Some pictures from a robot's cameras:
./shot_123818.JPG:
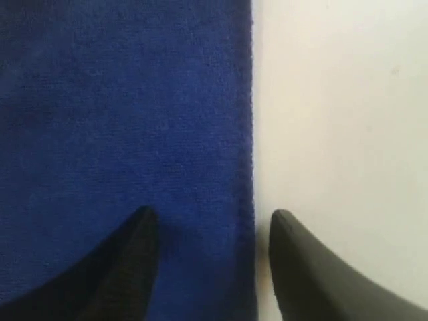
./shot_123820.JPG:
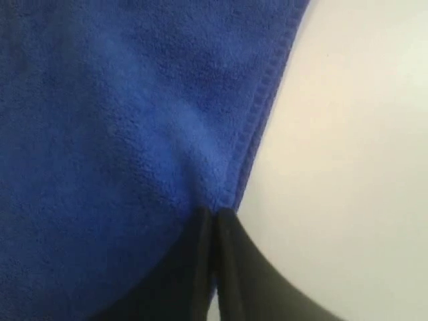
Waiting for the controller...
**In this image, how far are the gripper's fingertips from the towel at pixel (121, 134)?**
5.8 cm

